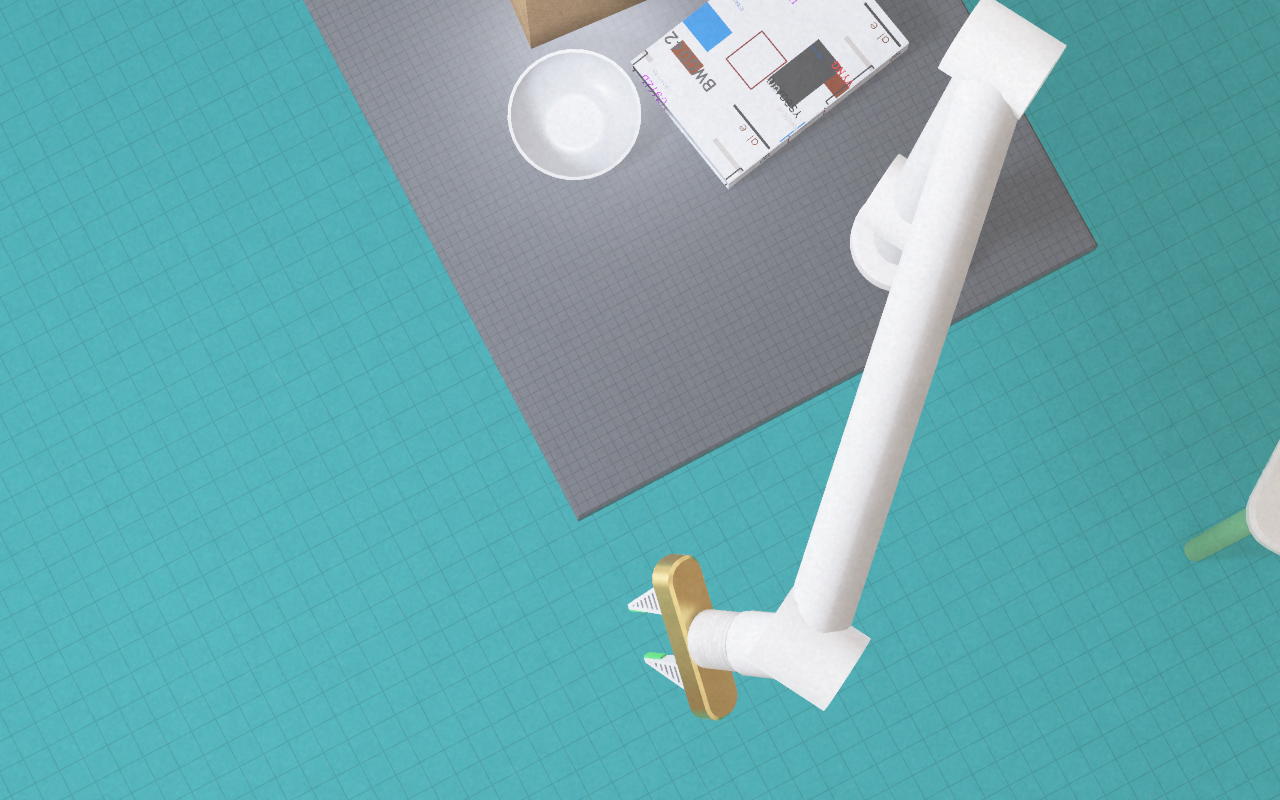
Q: Out of the bowl at pixel (574, 114) and the spot at pixel (977, 492), which one is the farther away?
A: The spot at pixel (977, 492)
Q: How far apart, point to point, are the spot at pixel (977, 492) and the spot at pixel (567, 66)?
A: 1.10 metres
Q: For this image, determine the depth of the book at pixel (763, 72).
A: 3.32 metres
Q: Checking: how far is the spot at pixel (797, 684) from my camera right now?
A: 2.94 metres
Q: Looking at this photo, what's the depth of the spot at pixel (1258, 609)?
A: 4.20 metres
Q: Nearer to camera: the spot at pixel (145, 699), or the spot at pixel (851, 429)?
A: The spot at pixel (851, 429)
Q: How far does the camera sit from the spot at pixel (567, 66)?
A: 3.33 metres
Q: I want to know how far the bowl at pixel (574, 114) is from the book at pixel (763, 72).
A: 0.19 metres
